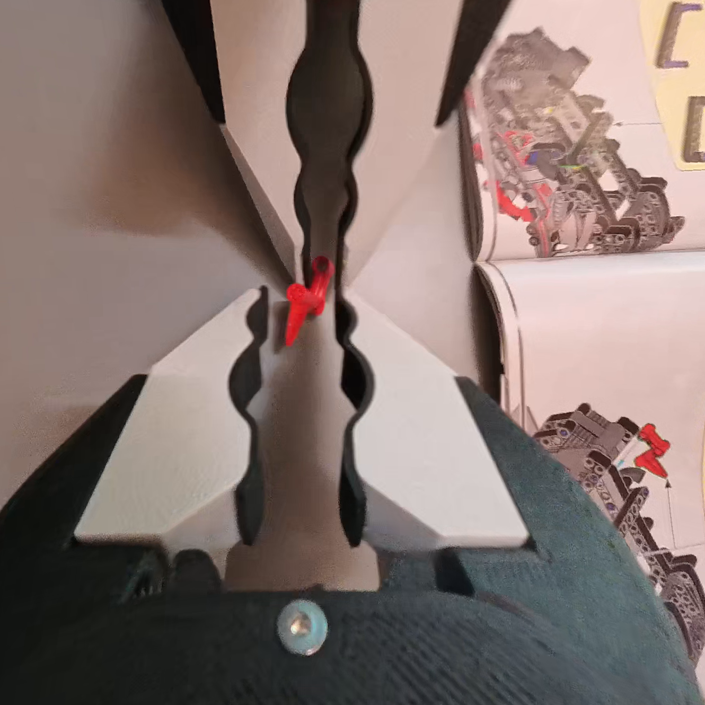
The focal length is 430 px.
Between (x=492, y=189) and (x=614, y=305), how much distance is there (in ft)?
0.217

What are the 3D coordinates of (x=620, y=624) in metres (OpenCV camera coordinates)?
(0.033, 0.033, 0.060)

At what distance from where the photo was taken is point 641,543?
0.658 feet

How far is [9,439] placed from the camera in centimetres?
15.3

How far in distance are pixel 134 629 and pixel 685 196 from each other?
0.241m

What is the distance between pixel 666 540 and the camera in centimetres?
20.2

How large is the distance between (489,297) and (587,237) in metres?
0.051

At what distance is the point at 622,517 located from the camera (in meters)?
0.198

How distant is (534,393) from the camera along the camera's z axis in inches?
7.11

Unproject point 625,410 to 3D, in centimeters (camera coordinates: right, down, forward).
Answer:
(10.7, 2.1, 18.9)

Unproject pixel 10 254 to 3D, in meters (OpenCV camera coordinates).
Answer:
(-0.138, -0.040, 0.153)

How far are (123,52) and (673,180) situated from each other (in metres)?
0.239

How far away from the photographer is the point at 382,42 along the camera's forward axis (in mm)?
109

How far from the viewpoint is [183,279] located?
0.546 ft

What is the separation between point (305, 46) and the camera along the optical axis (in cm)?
10.8

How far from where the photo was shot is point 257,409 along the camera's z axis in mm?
172

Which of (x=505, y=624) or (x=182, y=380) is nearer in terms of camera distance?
(x=505, y=624)

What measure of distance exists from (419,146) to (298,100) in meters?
0.082

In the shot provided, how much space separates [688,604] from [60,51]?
1.147ft
